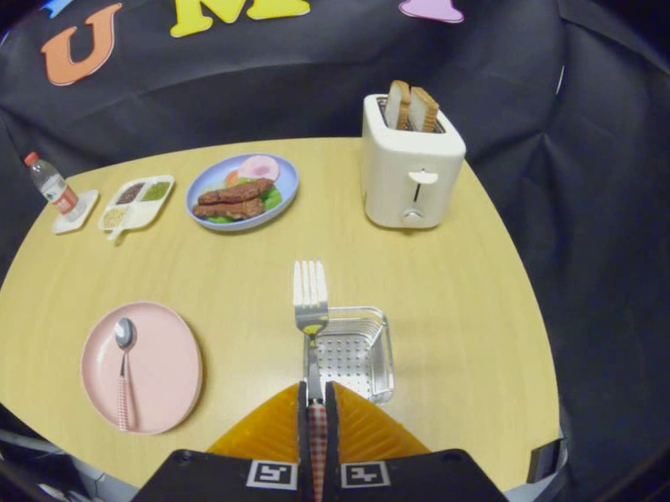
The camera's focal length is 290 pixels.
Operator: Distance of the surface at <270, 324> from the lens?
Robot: 349 millimetres
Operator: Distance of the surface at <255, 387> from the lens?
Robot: 292 millimetres
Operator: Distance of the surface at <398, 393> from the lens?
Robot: 286 millimetres
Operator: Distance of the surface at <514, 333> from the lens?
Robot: 329 millimetres
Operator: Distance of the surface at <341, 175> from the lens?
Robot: 548 millimetres
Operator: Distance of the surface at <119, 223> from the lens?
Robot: 443 millimetres
